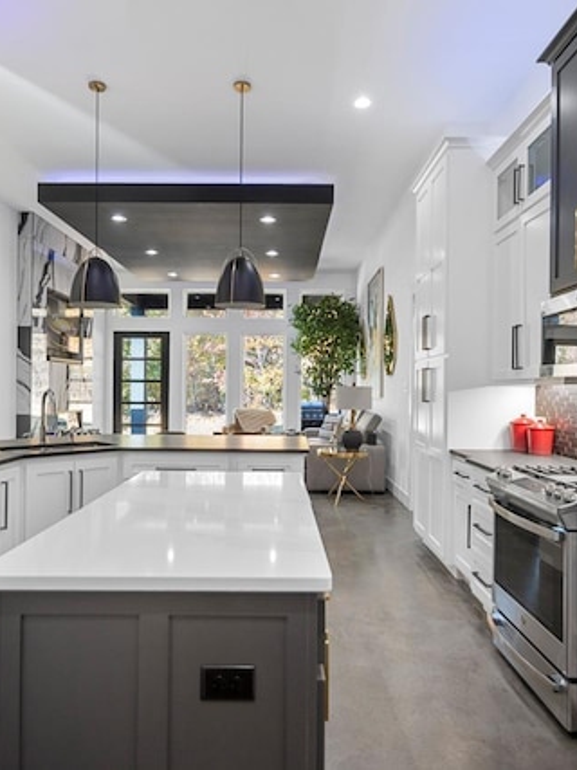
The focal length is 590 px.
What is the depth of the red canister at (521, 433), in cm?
388.3
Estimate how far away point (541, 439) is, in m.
3.711
